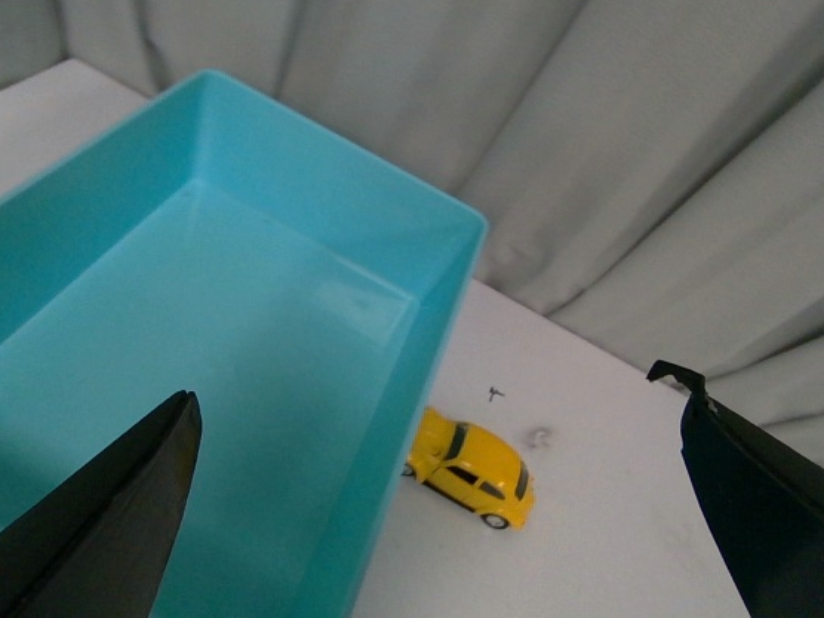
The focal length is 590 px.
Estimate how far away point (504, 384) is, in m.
0.488
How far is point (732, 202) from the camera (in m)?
0.394
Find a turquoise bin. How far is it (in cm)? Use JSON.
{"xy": [220, 251], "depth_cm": 46.8}
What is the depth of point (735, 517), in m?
0.085
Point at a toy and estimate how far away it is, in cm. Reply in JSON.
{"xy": [467, 463], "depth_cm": 37.6}
